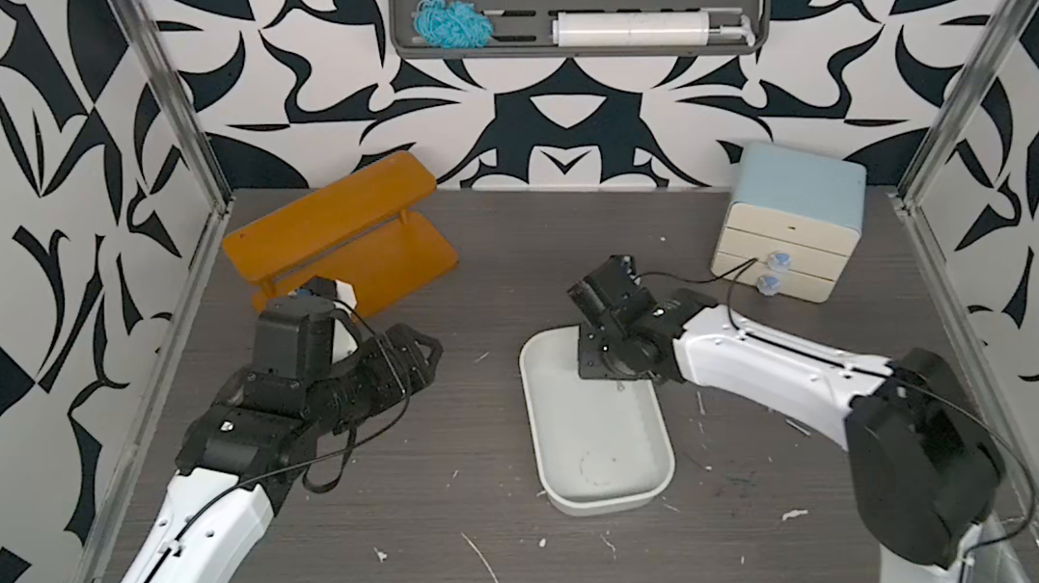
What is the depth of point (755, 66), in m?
1.087
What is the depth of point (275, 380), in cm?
57.8
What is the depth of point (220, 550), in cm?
48.0
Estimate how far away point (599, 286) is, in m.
0.728
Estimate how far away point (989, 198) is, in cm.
106.2
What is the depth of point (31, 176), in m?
0.817
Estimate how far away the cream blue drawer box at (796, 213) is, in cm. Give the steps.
Endpoints: (779, 277), (813, 149)
Physical size ≈ 19.5 cm
Size in the image = √((813 − 779)² + (277 − 149)²) = 132 px
Focal length ≈ 730 px
Depth = focal length × physical size ÷ size in the image = 730 × 19.5 ÷ 132 = 107.8 cm
